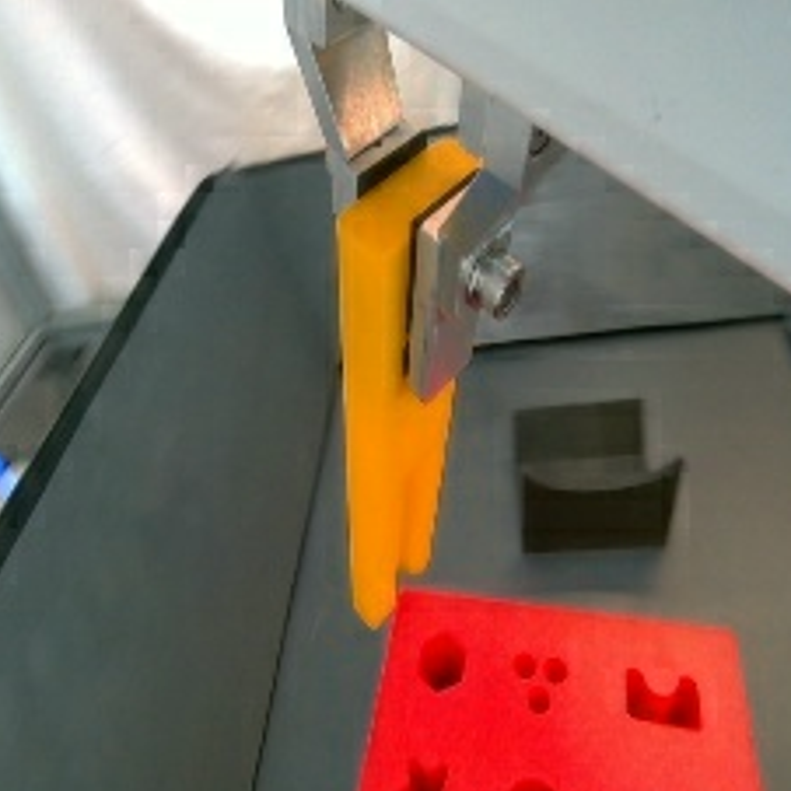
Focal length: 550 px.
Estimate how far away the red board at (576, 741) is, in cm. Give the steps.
Physical size ≈ 22.8 cm
Opposite edges: (372, 741), (750, 741)
Apparent size = 750 - 372 = 378 px
Depth = focal length × physical size / apparent size = 550 × 22.8 / 378 = 33.2 cm
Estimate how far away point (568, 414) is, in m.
0.52
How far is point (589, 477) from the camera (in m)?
0.51
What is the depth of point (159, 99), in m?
0.76
